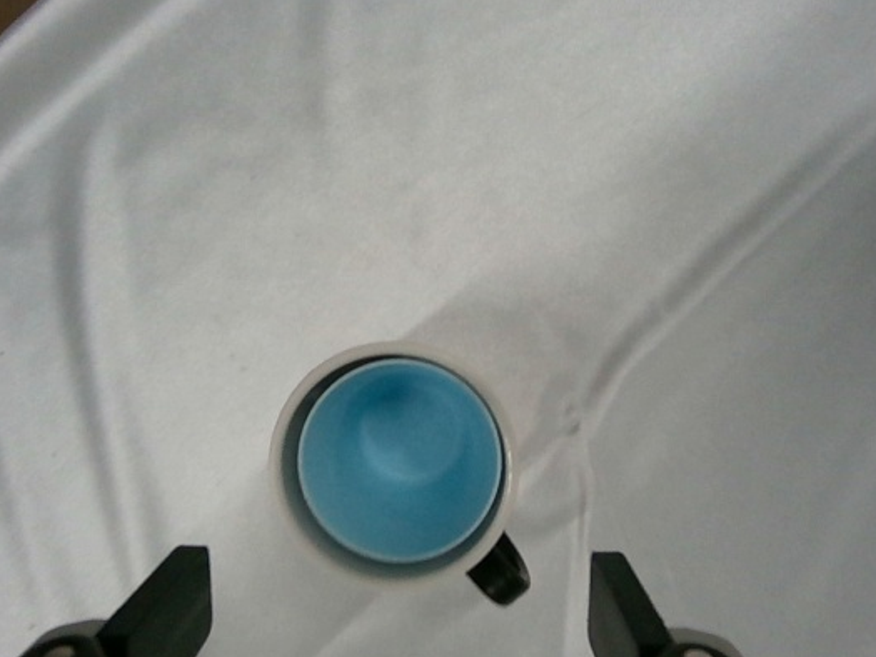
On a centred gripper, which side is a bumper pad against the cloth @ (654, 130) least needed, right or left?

left

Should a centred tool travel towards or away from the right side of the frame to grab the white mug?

away from

